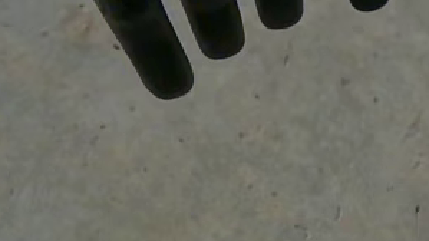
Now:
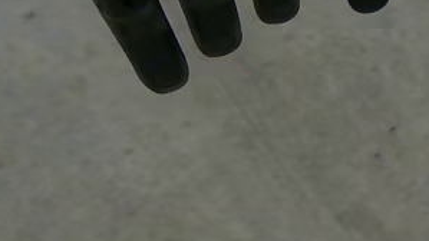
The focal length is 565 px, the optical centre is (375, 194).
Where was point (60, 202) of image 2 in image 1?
[201, 69]
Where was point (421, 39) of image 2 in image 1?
out of view
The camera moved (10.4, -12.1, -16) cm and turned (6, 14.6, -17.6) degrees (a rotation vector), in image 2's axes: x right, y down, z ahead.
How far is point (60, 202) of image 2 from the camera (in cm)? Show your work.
Same point in image 1: (201, 69)
Lens distortion: small
Without the rotation = (201, 69) rotated by (-6, -14.6, 17.6) degrees = (78, 45)
Parallax in y = 45 - 202 = -157 px
Pixels from centre = 45 - 194 = -149 px
Depth = (focal length * move down - pixels from centre * move ahead) / parallax = (565 * (-12.1) - (-149) * (-16)) / (-157) = (-6836.5 - 2384) / (-157) = -9220.5 / (-157) = 58.7 cm
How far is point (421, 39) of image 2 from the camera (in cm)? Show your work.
Same point in image 1: out of view, so can't triangulate
Depth ~ 73.9 cm
